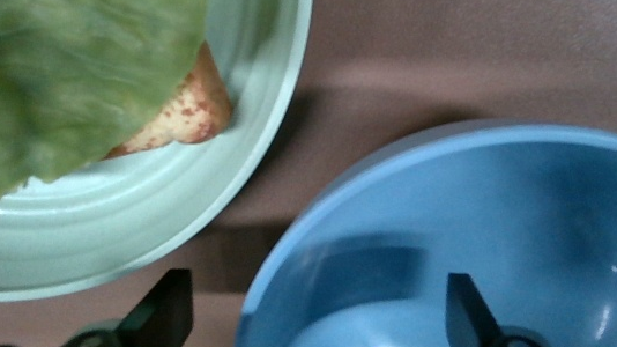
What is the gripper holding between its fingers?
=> Nothing that can be seen
On which side, left or right, of the fingers is the blue bowl at [529, 241]?
=> Right
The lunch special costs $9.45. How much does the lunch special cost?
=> $9.45
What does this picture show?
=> A close view from above shows part of a pale green plate with a leafy green item and a browned, speckled item on it, next to an empty blue bowl on a brownish surface, with black gripper tips at the bottom edge.
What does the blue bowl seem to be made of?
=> It seems to be made of smooth, slightly shiny plastic.
